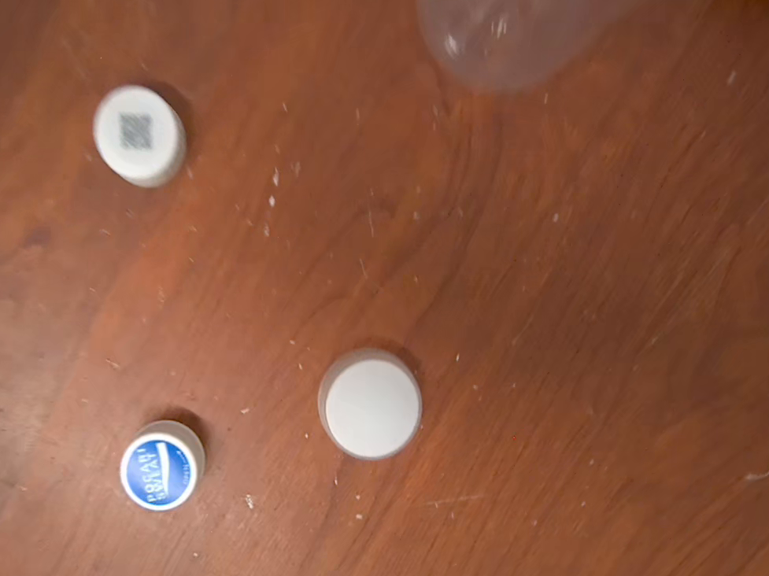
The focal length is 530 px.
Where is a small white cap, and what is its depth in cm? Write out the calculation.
Position in the image: (138, 127)
Opposite edges: (114, 170), (166, 101)
Size in pixels = √((166 - 114)² + (170 - 101)²) = 86 px
True size ≈ 2.9 cm
Distance = focal length · true size / size in pixels = 530 · 2.9 / 86 = 17.9 cm
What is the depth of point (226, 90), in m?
0.199
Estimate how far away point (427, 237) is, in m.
0.211
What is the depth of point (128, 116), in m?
0.189
